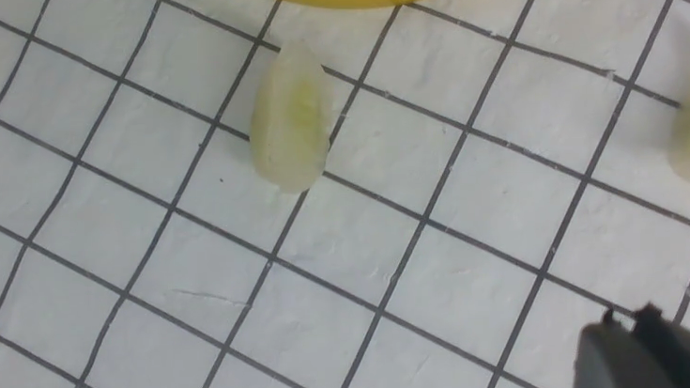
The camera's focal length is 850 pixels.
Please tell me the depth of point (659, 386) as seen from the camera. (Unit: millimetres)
about 95 millimetres
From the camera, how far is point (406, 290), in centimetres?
about 32.9 centimetres
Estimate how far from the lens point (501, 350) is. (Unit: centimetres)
about 31.9 centimetres
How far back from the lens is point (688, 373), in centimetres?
about 9.7 centimetres
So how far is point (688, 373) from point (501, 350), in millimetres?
about 227 millimetres
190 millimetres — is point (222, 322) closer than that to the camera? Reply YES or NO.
NO
